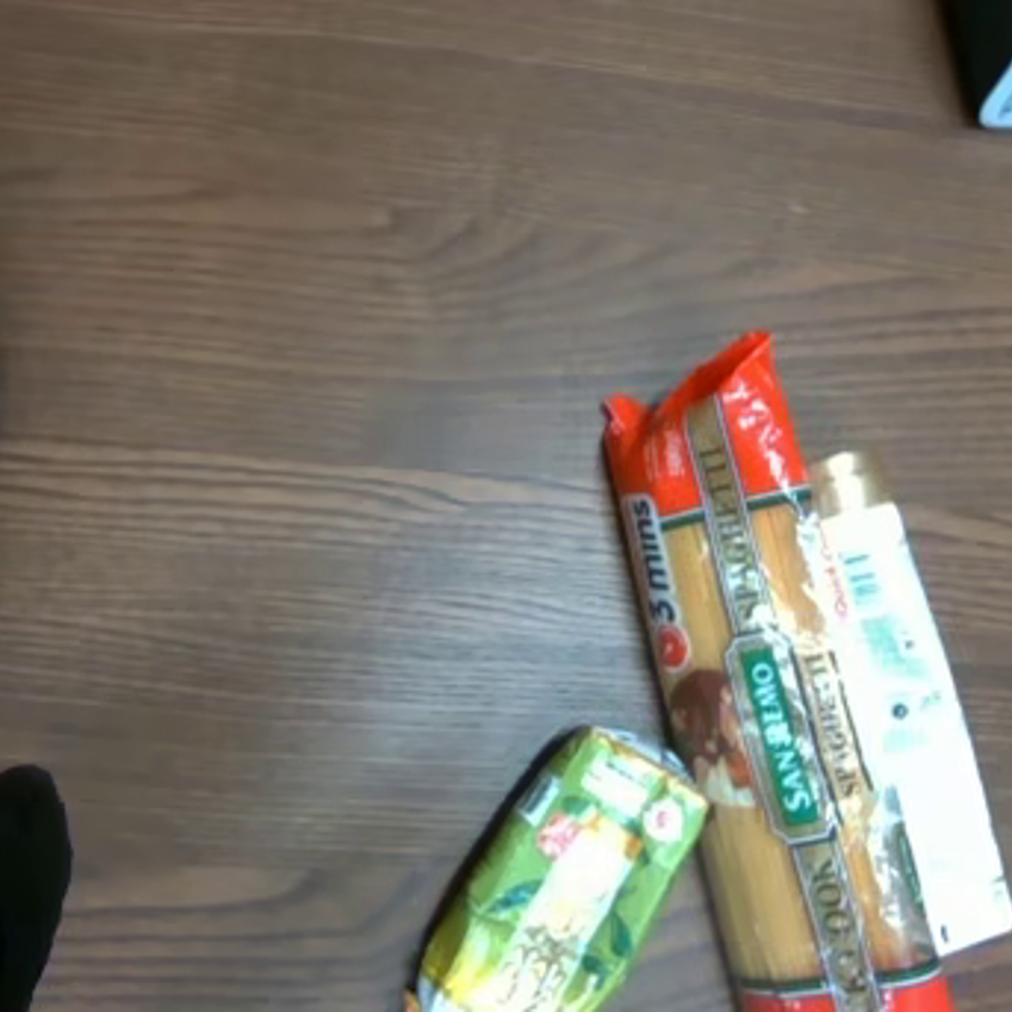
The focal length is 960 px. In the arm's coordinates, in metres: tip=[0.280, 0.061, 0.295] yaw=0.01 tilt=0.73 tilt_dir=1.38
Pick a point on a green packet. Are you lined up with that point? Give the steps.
Green packet: pixel (547, 919)
Spot straight below the gripper: (411, 754)
Offset right in the picture ~ 0.051 m
Offset up in the picture ~ -0.058 m
Picture right, in the arm's axes = (cos(yaw), sin(yaw)) = (cos(0.01), sin(0.01)) = (1.000, 0.010)
Picture up, in the arm's axes = (-sin(yaw), cos(yaw)) = (-0.010, 1.000)
Move = offset right * picture right + offset up * picture up = 0.051 * (1.000, 0.010) + (-0.058) * (-0.010, 1.000) = (0.052, -0.057) m
New position = tip + move = (0.280, 0.061) + (0.052, -0.057) = (0.332, 0.004) m
Distance to move = sqrt(0.052**2 + (-0.057)**2) = 0.077 m
Lined up (within 0.02 m)? 0.077 >= 0.02, so no
